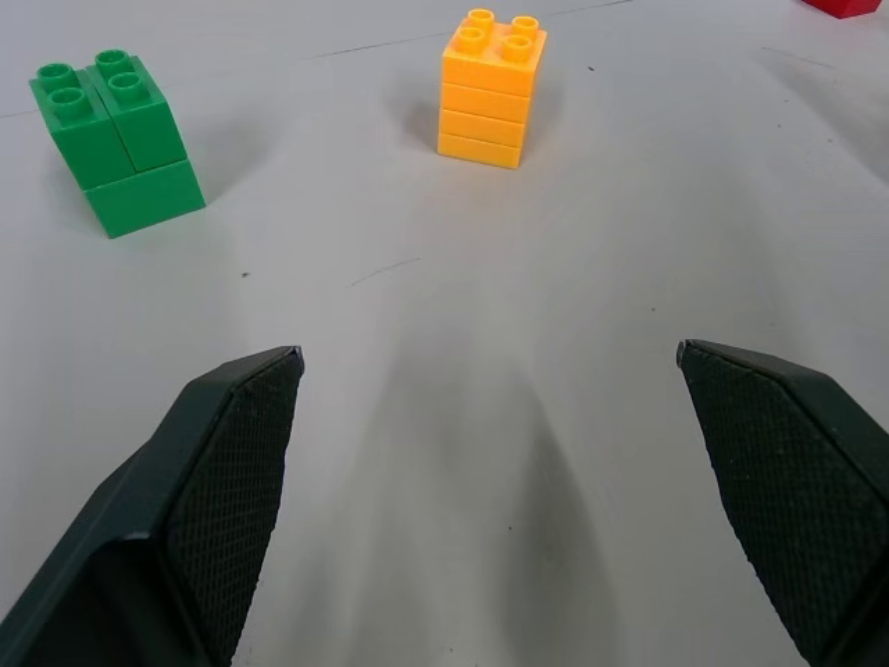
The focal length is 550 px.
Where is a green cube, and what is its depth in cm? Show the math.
Pixel: (149, 198)
Endpoints: (98, 215), (197, 182)
Size in the image = sqrt((197 - 98)**2 + (215 - 182)**2) = 104 px
Actual size ~ 3.5 cm
Depth = focal length * actual size / size in the image = 550 * 3.5 / 104 = 18.5 cm
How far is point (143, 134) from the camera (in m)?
0.178
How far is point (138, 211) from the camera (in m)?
0.192
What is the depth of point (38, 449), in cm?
14.1
